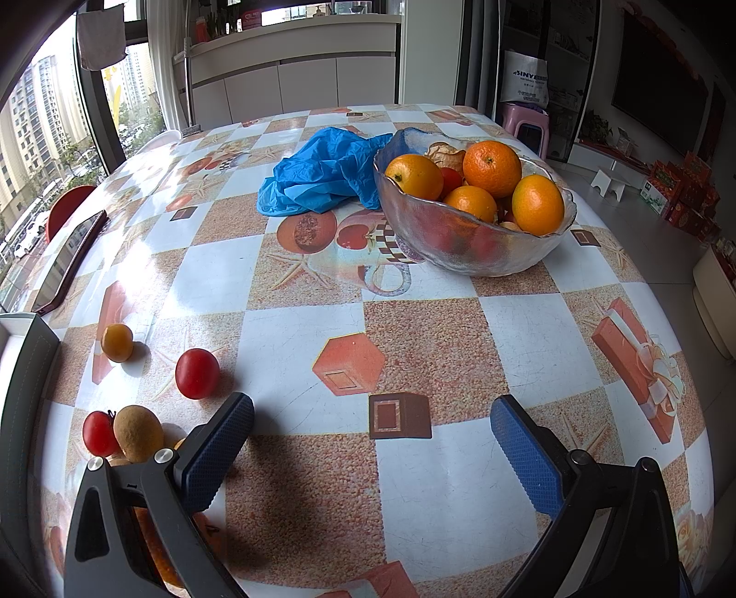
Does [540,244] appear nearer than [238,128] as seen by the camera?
Yes

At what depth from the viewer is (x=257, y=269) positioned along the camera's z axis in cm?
16.3

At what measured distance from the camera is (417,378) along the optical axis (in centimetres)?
12.3

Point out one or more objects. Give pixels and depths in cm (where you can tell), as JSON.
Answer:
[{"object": "crumpled blue plastic bag", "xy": [322, 175], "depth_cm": 18.2}, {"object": "glass bowl", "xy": [477, 250]}, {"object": "smaller red tomato", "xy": [97, 433]}, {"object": "dark phone", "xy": [68, 260]}, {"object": "small yellow-orange fruit", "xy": [117, 342]}, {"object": "brown kiwi", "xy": [137, 431]}]

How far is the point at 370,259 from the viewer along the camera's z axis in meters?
0.167

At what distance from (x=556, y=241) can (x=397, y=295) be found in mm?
93

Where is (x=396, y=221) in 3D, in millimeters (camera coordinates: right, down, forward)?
(14, -49, 144)

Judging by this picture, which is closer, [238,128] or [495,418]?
[495,418]

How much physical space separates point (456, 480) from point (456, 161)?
0.190 meters

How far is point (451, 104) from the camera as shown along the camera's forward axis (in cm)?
107.5

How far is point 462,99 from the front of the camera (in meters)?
1.046

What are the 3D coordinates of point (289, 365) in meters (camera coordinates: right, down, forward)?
(-0.038, 0.024, 0.126)

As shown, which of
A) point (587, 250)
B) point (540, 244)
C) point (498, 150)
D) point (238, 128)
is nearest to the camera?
point (540, 244)

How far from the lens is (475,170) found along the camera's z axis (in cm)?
15.0

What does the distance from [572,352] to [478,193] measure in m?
0.106

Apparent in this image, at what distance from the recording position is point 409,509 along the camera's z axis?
0.089 meters

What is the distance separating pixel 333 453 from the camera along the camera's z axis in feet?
0.337

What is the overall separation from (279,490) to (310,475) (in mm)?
14
